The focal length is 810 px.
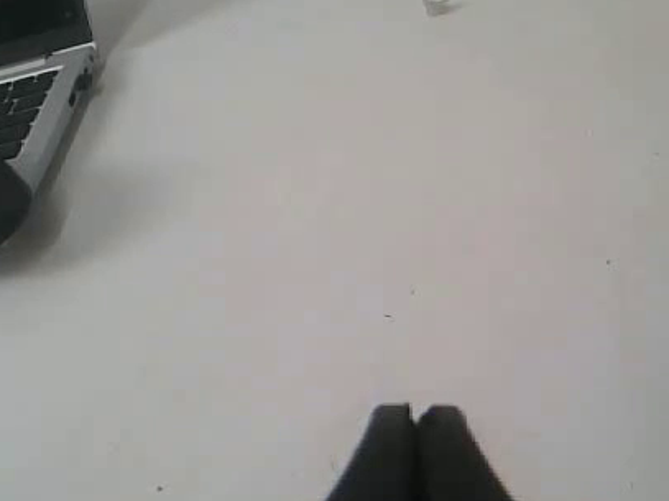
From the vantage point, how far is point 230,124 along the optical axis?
1.613ft

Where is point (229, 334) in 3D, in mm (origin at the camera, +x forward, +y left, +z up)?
(348, 44, -36)

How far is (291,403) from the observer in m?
0.308

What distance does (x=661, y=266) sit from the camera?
30.2 centimetres

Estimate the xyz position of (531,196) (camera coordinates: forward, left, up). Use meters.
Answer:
(0.357, -0.089, 0.024)

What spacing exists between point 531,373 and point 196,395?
133 mm

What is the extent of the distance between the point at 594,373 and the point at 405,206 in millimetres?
135

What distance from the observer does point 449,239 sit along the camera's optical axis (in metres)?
0.352

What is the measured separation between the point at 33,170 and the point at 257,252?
0.587ft

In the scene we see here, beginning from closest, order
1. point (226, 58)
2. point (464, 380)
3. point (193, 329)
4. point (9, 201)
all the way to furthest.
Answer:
point (464, 380)
point (193, 329)
point (9, 201)
point (226, 58)

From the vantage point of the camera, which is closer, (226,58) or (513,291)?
(513,291)

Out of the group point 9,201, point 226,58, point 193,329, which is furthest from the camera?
point 226,58

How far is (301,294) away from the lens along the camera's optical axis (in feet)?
1.160

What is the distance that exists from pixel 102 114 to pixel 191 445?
1.019ft

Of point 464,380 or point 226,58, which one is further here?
point 226,58

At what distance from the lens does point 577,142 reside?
0.377 metres

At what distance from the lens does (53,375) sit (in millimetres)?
363

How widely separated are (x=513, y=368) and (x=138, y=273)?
7.80 inches

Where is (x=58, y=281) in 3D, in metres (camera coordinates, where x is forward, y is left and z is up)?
(0.416, 0.136, -0.015)

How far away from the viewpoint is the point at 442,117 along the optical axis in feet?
1.407

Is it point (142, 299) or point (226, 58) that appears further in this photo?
point (226, 58)

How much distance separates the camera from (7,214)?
1.471 feet

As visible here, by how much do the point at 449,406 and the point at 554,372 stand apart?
39 millimetres
